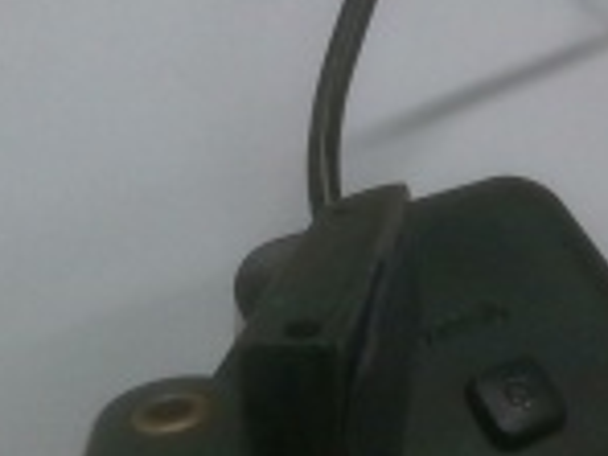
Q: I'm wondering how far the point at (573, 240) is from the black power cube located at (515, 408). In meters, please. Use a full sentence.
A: The point at (573, 240) lies at a distance from the black power cube located at (515, 408) of about 0.037 m.
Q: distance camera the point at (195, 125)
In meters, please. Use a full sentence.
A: The estimated depth of the point at (195, 125) from the camera is 0.243 m.
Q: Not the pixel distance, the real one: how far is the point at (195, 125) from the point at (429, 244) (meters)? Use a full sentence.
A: A straight line from the point at (195, 125) to the point at (429, 244) would be 0.112 m long.
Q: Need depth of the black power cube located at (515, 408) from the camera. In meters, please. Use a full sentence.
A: The depth of the black power cube located at (515, 408) is 0.125 m.
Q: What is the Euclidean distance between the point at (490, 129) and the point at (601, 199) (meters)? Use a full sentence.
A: As the crow flies, the point at (490, 129) to the point at (601, 199) is 0.038 m.
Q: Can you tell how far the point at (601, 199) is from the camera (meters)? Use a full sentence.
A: The camera is separated from the point at (601, 199) by 0.232 m.
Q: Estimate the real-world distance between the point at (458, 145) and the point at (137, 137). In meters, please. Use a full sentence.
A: The point at (458, 145) and the point at (137, 137) sit about 0.083 m from each other.
